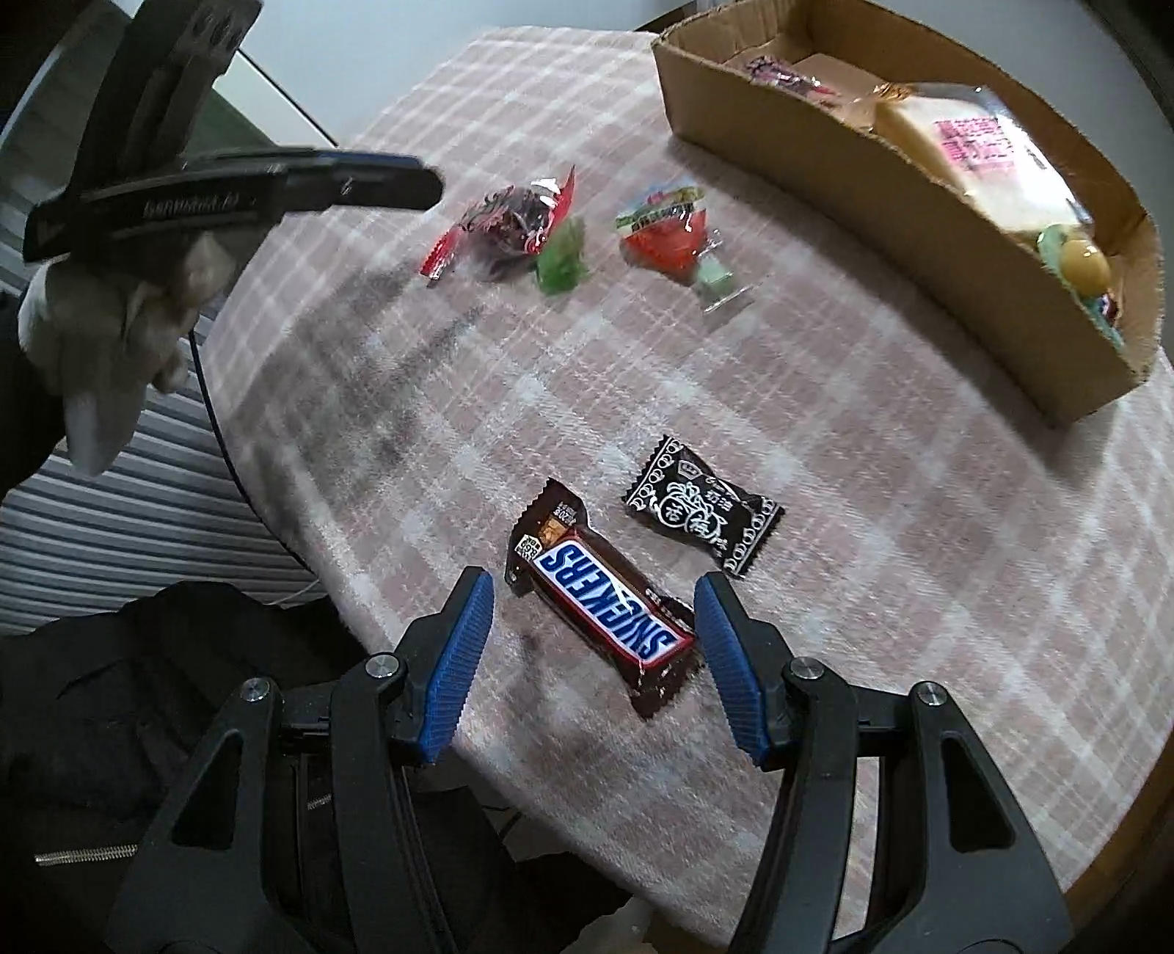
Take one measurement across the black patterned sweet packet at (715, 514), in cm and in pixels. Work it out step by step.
True size ≈ 5.0 cm
Opposite edges: (643, 468), (761, 543)
Size in the image = sqrt((761 - 643)^2 + (543 - 468)^2) = 140 px
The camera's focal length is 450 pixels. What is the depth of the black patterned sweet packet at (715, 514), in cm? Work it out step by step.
Depth = focal length * true size / size in the image = 450 * 5.0 / 140 = 16.1 cm
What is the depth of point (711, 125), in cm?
17.0
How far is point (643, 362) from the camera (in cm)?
17.8
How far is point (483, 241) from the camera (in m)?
0.187
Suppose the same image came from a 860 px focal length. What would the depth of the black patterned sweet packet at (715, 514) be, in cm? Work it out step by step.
Depth = focal length * true size / size in the image = 860 * 5.0 / 140 = 30.7 cm
